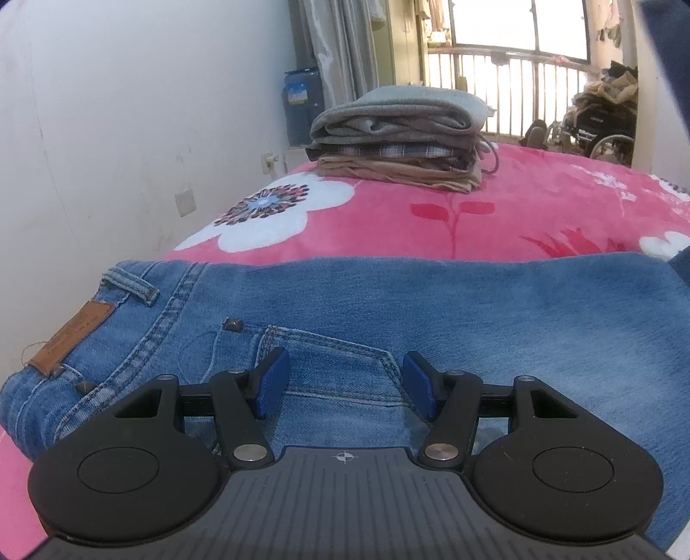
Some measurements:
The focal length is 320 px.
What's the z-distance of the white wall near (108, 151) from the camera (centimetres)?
72.5 cm

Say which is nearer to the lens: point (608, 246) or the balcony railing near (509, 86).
point (608, 246)

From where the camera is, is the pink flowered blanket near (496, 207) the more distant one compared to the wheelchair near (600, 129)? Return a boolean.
false

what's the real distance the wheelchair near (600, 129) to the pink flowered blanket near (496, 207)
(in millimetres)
1983 mm

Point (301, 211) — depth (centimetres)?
34.5 cm

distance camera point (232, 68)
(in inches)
42.3 in

